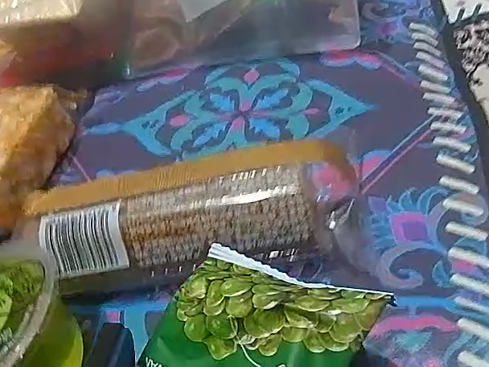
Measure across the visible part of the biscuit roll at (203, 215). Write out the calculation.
True size ~ 12.0 cm
Opposite edges: (14, 234), (357, 200)
Size in pixels = sqrt((357 - 14)**2 + (234 - 200)**2) = 345 px
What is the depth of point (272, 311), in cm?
10.3
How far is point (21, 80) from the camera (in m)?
0.288
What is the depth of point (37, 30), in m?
0.252
